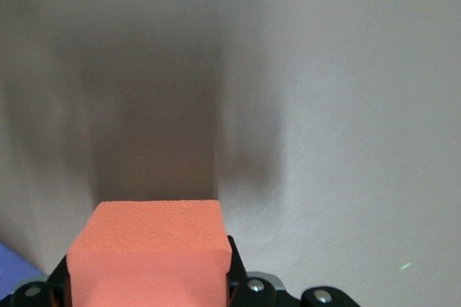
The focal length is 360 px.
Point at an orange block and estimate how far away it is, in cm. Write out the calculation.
Location: (148, 267)
Endpoints: (68, 271), (228, 271)
Size in the image = 228 − 68 = 160 px
True size ≈ 5.6 cm
Distance = focal length × true size / size in the image = 360 × 5.6 / 160 = 12.6 cm
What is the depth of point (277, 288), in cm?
11.5
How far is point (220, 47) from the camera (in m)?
0.18
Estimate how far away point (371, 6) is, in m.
0.17
